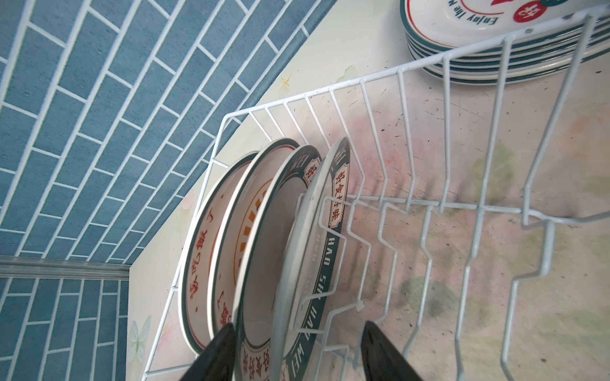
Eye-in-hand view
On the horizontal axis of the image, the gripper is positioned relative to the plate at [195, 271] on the right.
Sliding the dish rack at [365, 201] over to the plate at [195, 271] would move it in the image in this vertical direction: down.
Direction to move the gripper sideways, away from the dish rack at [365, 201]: left.
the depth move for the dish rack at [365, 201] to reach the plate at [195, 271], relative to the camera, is closer
